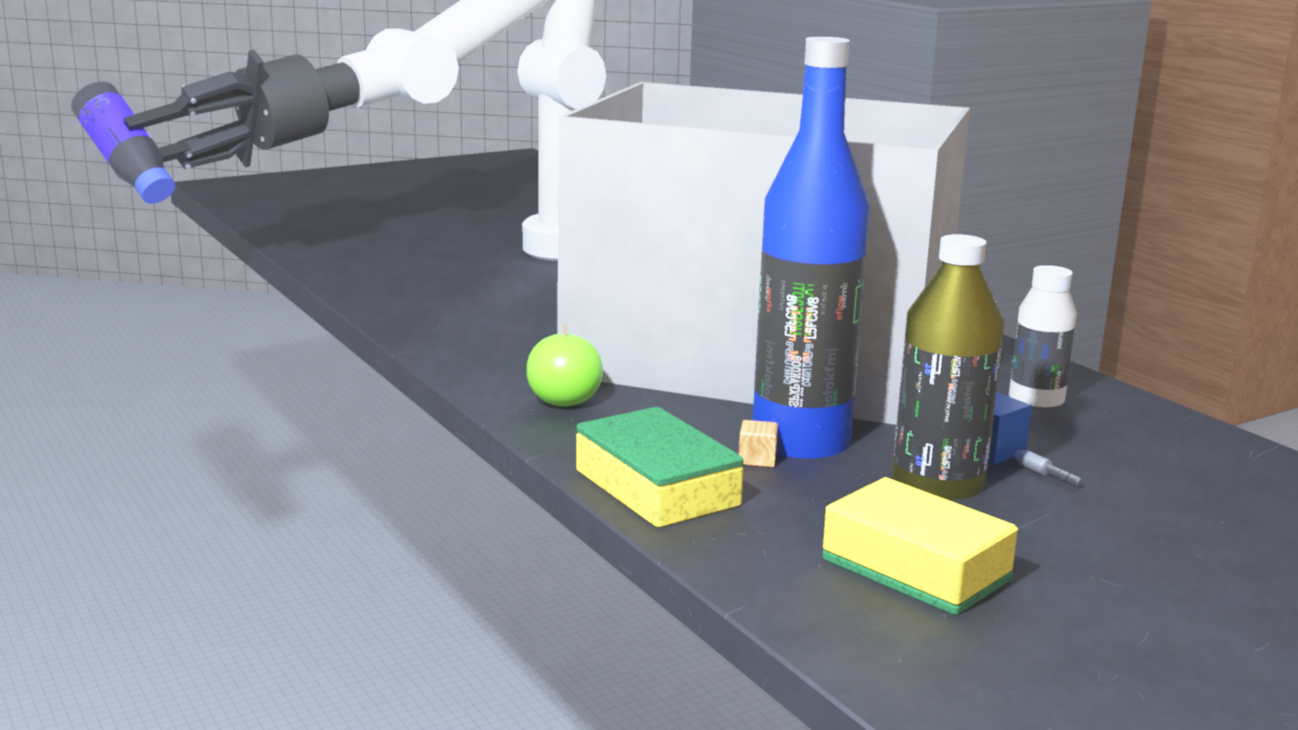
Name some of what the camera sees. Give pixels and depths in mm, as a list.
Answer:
- plug [1044,466]: 1029 mm
- sponge [659,465]: 943 mm

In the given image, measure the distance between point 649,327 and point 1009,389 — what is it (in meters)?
0.311

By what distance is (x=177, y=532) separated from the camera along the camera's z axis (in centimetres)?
240.7

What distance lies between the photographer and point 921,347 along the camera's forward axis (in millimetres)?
964

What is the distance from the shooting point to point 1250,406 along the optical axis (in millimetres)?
2988

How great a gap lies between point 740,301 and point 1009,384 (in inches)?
10.14

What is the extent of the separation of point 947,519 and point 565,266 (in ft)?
1.396

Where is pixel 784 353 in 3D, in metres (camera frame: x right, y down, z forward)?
(0.099, -0.008, 1.029)

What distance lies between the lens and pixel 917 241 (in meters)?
1.065

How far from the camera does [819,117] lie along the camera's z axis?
38.86 inches

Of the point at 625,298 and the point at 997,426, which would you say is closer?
the point at 997,426

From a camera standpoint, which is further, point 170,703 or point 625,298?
point 170,703

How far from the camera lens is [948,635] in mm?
817

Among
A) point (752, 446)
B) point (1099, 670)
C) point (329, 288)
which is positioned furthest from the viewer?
point (329, 288)

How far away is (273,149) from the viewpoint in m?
3.552

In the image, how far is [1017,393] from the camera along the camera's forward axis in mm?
1170

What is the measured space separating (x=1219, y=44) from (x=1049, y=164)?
1.632ft

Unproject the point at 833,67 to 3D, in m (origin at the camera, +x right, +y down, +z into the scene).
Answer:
(0.127, -0.206, 0.975)
